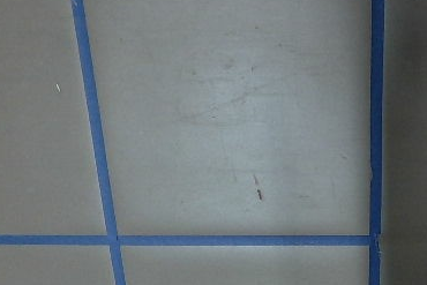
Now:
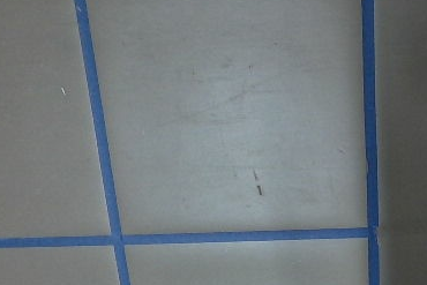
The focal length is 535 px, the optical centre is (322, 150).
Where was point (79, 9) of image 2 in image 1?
[74, 3]
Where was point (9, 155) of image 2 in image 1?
[2, 151]
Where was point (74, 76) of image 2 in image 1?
[69, 73]
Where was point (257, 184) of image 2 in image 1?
[258, 188]
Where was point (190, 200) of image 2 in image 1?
[189, 202]
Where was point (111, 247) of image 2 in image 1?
[107, 247]
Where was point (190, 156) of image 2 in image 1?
[190, 158]
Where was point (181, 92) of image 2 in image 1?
[181, 93]
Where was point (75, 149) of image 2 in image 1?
[70, 147]
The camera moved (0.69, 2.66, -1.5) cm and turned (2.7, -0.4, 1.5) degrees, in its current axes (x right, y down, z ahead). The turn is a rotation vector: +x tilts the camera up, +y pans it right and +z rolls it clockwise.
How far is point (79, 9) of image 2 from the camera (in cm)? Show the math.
Match in image 1: (74, 3)
Lens distortion: small
Corrected for the turn = (74, 3) rotated by (-2.7, 0.4, -1.5) degrees = (78, 37)
Parallax in y = 37 - 9 = 28 px
Pixels from centre = 37 - 150 = -113 px
Depth = (focal length × move down - pixels from centre × move ahead) / parallax = (535 × 2.66 - (-113) × (-1.5)) / 28 = (1423.1 - 169.5) / 28 = 1253.6 / 28 = 44.8 cm
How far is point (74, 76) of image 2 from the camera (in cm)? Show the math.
Match in image 1: (69, 73)
Lens distortion: small
Corrected for the turn = (69, 73) rotated by (-2.7, 0.4, -1.5) degrees = (73, 105)
Parallax in y = 105 - 76 = 29 px
Pixels from centre = 105 - 150 = -45 px
Depth = (focal length × move down - pixels from centre × move ahead) / parallax = (535 × 2.66 - (-45) × (-1.5)) / 29 = (1423.1 - 67.5) / 29 = 1355.6 / 29 = 46.7 cm
